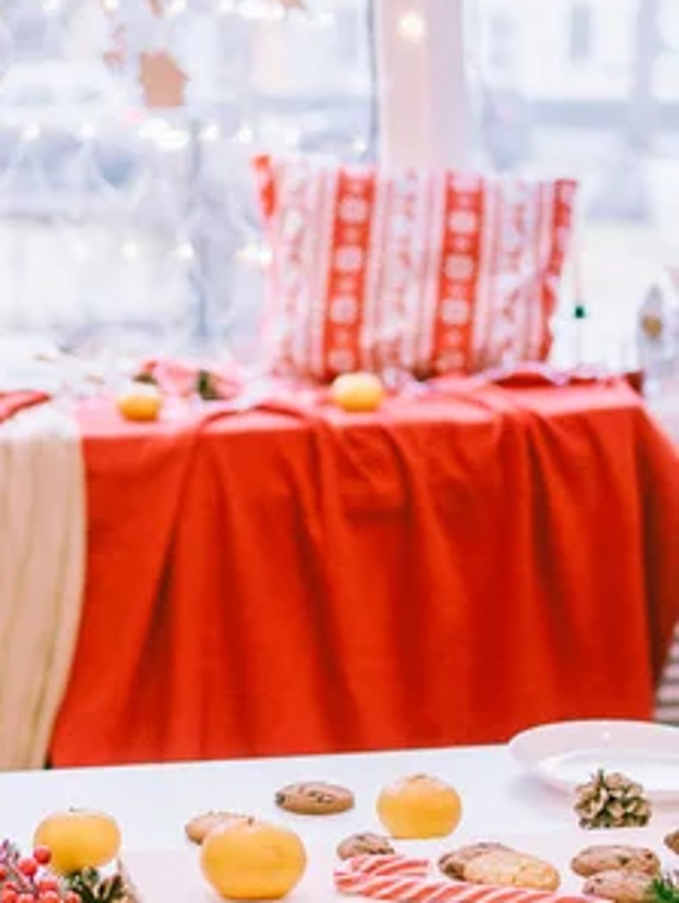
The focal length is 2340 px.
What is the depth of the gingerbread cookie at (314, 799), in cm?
166.2
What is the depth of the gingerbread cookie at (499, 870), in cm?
148.4
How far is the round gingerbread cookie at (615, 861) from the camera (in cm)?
150.4
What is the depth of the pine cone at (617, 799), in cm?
163.1
